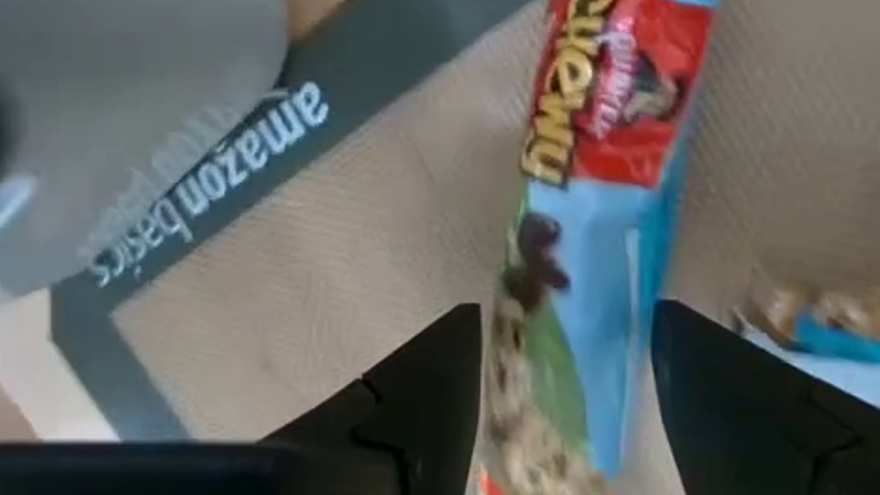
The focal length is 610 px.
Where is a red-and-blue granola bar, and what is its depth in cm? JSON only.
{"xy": [590, 239], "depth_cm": 10.1}
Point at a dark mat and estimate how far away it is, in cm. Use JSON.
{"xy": [193, 202], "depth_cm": 15.6}
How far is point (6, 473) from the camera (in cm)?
3.4
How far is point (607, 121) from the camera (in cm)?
9.8
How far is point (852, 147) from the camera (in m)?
0.115
